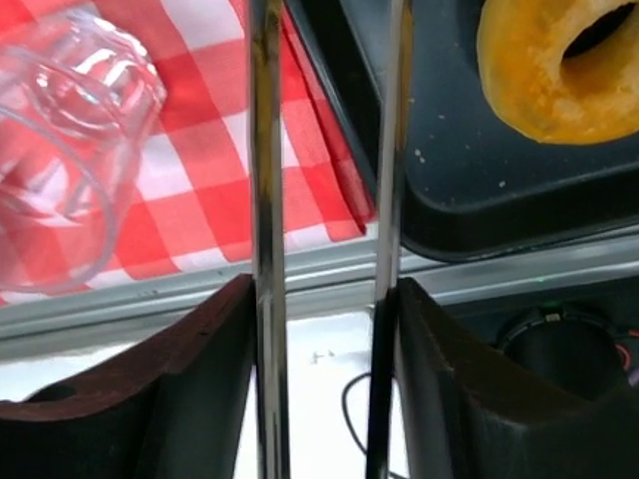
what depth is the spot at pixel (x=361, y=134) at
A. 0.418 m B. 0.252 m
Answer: B.
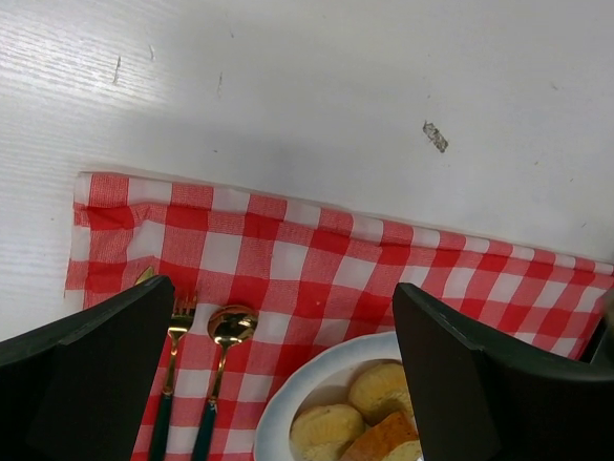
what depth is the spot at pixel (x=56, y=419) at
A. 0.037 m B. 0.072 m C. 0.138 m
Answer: B.
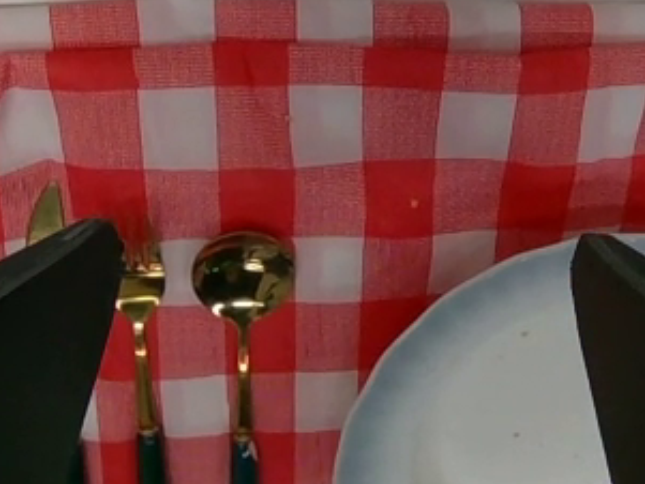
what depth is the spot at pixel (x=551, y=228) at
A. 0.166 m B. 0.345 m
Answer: B.
